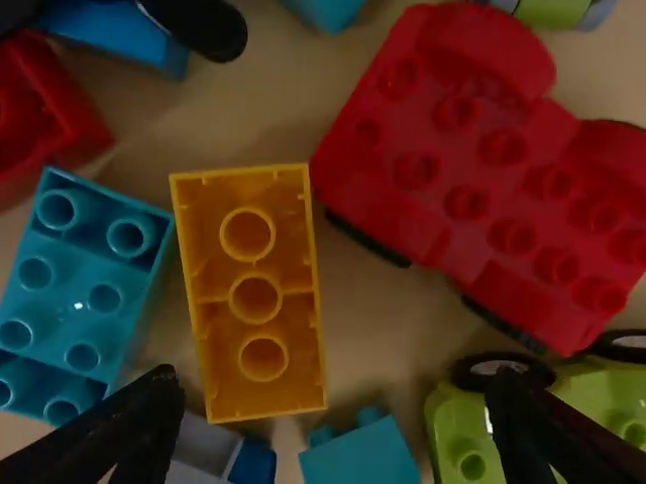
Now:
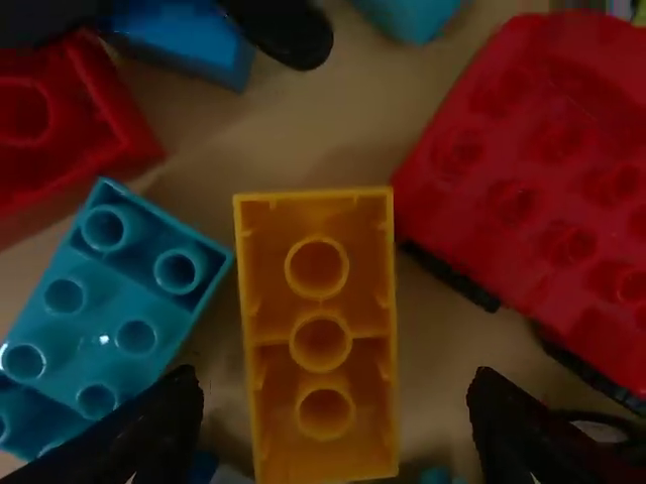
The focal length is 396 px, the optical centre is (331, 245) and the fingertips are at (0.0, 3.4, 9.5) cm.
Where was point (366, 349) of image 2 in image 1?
[301, 305]
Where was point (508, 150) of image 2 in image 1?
[410, 127]
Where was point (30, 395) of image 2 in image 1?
[26, 364]
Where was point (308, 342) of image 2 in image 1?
[246, 299]
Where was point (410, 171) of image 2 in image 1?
[327, 149]
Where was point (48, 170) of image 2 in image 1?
[6, 161]
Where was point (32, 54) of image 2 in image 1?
out of view
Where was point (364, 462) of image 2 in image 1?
[301, 398]
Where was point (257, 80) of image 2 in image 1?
[192, 69]
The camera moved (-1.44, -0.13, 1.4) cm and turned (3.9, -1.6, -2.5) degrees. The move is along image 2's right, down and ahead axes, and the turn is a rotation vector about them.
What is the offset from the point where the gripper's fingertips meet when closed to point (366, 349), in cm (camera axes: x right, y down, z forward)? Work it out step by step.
Match in image 1: (301, 305)
Lens distortion: small
With the camera's turn undone = (301, 305) rotated by (-3.9, 1.6, 2.5) degrees = (309, 332)
Disparity in x = 309 - 366 = -57 px
Pixels from centre = 309 - 331 = -22 px
Depth = (focal length * move right - pixels from centre * move ahead) / disparity = (396 * (-1.44) - (-22) * 1.4) / (-57) = (-570.24 - (-30.8)) / (-57) = -539.44 / (-57) = 9.5 cm
Right of the camera = (x - centre x) * depth / focal length = (366 - 331) * 9.5 / 396 = 0.8 cm
Down from the camera = (y - centre y) * depth / focal length = (349 - 245) * 9.5 / 396 = 2.5 cm
From the fingertips = (right, down, depth) - fingertips = (0.8, 2.5, 9.5) - (0.0, 3.4, 9.5) = (0.8, -0.9, 0.0) cm
Between the fingers? yes
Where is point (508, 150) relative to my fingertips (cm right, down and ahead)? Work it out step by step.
Match in image 1: (410, 127)
Lens distortion: small
With the camera's turn undone = (410, 127) rotated by (-3.9, 1.6, 2.5) degrees = (425, 159)
Disparity in x = 425 - 508 = -83 px
Pixels from centre = 425 - 331 = 94 px
Depth = (focal length * move right - pixels from centre * move ahead) / disparity = (396 * (-1.44) - 94 * 1.4) / (-83) = (-570.24 - 131.6) / (-83) = -701.84 / (-83) = 8.5 cm
Right of the camera = (x - centre x) * depth / focal length = (508 - 331) * 8.5 / 396 = 3.8 cm
Down from the camera = (y - centre y) * depth / focal length = (150 - 245) * 8.5 / 396 = -2.0 cm
From the fingertips = (right, down, depth) - fingertips = (3.8, -2.0, 8.5) - (0.0, 3.4, 9.5) = (3.8, -5.4, -1.0) cm
Between the fingers? no
